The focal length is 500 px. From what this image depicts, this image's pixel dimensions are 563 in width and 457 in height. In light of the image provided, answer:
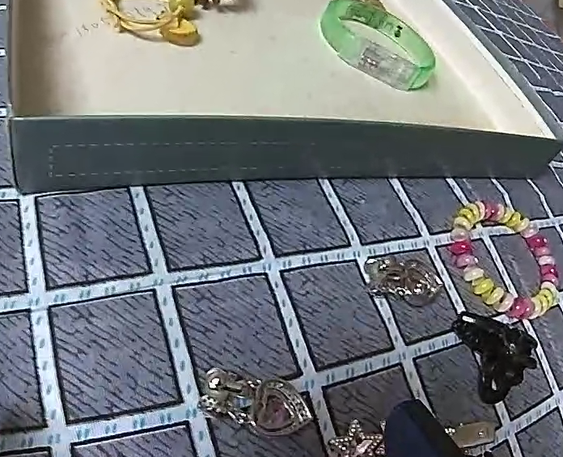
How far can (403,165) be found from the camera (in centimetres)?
21.9

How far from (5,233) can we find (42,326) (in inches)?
1.39

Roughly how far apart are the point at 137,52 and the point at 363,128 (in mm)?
108

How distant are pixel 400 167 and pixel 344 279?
6.7 cm

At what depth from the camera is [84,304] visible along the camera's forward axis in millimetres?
139

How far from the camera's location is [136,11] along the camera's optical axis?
231mm

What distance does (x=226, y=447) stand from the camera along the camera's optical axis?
0.427ft

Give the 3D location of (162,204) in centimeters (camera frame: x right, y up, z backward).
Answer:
(-4.1, 0.9, -17.1)

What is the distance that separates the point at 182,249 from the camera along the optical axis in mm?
163

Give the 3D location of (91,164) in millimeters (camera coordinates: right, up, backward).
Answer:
(-61, 21, -153)

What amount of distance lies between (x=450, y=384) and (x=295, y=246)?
0.08 meters

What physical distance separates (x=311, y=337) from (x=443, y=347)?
56 mm

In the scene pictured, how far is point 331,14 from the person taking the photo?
273 mm

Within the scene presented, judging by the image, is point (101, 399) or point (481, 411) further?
point (481, 411)

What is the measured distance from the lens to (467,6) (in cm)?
45.7

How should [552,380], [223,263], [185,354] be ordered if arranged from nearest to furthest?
[185,354] < [223,263] < [552,380]

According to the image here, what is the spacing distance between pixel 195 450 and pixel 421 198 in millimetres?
153

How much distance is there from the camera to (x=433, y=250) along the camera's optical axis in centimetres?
20.9

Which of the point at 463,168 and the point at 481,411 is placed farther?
the point at 463,168

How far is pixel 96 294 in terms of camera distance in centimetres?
14.2

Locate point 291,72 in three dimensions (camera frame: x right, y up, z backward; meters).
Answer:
(0.007, 0.078, -0.243)

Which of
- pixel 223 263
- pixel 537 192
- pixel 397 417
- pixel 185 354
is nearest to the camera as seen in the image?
pixel 397 417

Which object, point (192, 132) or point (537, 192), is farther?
point (537, 192)
